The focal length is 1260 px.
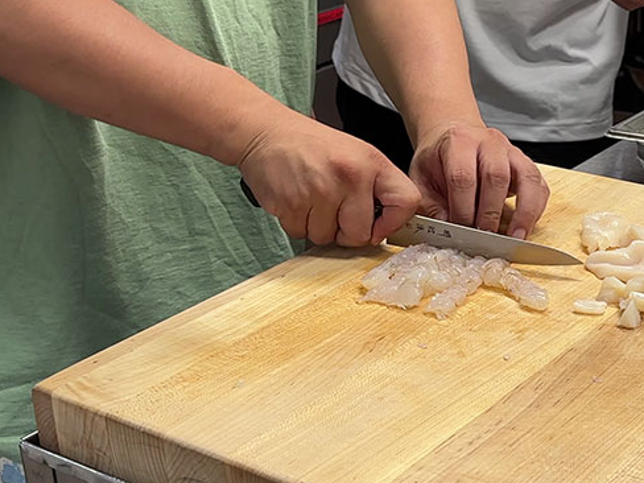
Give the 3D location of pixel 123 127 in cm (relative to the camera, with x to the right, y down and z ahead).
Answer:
(-17, -10, 115)

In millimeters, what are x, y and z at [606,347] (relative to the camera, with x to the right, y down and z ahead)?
(230, 86, 1003)

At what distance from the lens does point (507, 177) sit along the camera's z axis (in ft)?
4.03

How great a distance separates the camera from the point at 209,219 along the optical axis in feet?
4.38

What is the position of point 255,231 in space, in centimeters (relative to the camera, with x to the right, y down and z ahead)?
(-7, -1, 139)

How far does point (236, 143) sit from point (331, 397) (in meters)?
0.29

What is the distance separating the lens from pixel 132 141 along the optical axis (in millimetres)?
1265

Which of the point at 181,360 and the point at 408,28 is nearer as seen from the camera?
the point at 181,360

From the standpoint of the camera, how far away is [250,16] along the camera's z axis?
1.33m

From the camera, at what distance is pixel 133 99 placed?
112 centimetres

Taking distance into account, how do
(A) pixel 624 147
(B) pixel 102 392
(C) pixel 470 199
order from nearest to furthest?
(B) pixel 102 392 → (C) pixel 470 199 → (A) pixel 624 147

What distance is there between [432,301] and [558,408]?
0.22 metres

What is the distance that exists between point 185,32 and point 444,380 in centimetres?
49

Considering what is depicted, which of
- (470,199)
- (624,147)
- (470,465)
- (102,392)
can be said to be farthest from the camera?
(624,147)

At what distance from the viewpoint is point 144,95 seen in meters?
1.12

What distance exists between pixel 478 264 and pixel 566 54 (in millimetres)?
963

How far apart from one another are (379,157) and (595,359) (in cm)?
30

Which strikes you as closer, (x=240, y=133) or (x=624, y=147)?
(x=240, y=133)

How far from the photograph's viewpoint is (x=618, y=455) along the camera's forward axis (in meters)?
0.84

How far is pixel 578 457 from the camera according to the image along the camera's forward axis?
33.3 inches

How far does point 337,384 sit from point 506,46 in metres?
1.18

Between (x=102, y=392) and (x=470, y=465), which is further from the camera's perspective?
(x=102, y=392)

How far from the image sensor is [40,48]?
3.60ft
